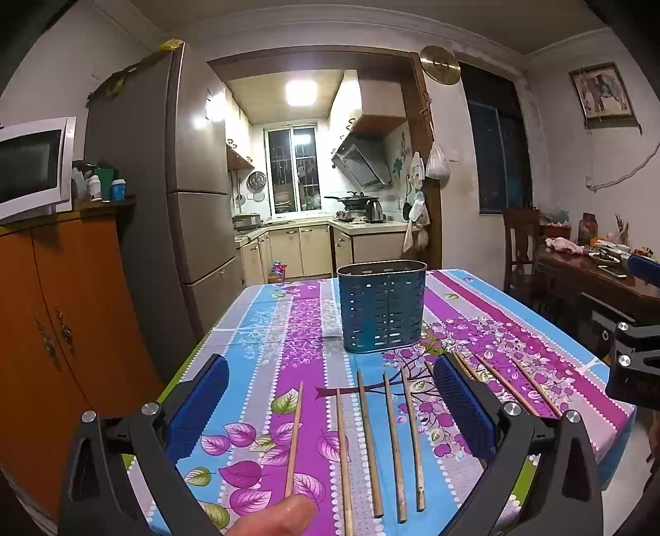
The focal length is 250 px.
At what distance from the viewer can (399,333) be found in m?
0.426

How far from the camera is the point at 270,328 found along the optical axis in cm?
54.6

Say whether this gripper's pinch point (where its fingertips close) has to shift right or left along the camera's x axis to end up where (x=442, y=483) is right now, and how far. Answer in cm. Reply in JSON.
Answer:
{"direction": "right", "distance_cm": 11.5}

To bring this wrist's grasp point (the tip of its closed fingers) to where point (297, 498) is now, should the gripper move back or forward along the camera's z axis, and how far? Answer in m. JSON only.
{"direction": "forward", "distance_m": 0.046}

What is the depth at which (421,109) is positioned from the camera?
4.510 ft

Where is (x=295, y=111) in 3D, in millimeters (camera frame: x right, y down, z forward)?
(-452, -2253, 2815)

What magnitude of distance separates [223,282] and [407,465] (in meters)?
1.114

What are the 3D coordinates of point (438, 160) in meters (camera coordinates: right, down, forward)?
(0.705, -0.781, 1.402)

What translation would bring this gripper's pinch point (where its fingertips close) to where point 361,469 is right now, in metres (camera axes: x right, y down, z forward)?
(0.035, 0.164, 0.081)

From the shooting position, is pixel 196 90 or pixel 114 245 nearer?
pixel 114 245

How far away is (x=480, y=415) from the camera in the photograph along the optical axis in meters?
0.066

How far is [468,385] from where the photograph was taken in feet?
0.264

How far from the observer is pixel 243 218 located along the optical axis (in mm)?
2924

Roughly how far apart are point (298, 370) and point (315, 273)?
2.991 m

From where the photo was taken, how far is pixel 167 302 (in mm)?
867

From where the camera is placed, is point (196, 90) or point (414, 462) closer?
point (414, 462)

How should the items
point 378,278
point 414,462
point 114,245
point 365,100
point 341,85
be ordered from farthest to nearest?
point 341,85, point 365,100, point 114,245, point 378,278, point 414,462

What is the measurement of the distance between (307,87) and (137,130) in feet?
7.069

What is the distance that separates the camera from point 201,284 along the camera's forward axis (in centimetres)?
92.5

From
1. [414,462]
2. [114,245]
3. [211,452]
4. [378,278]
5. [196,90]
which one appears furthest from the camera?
[196,90]

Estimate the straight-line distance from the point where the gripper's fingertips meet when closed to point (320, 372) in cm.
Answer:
28.1

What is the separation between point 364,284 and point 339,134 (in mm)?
2680

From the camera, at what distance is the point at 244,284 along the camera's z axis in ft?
6.018

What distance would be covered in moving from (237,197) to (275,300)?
3.134 m

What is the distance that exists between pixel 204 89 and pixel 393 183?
1.884m

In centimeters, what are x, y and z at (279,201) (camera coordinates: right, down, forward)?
(-73.6, -116.4, 356.4)
